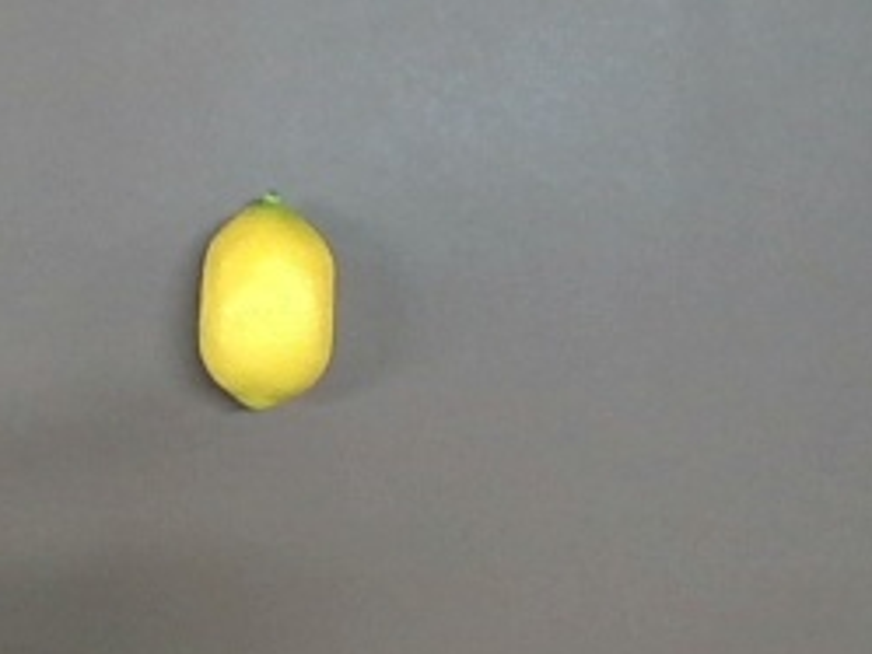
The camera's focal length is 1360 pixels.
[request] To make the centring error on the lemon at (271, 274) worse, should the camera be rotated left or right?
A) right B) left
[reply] A)
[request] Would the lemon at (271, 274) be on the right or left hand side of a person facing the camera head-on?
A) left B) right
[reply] B)
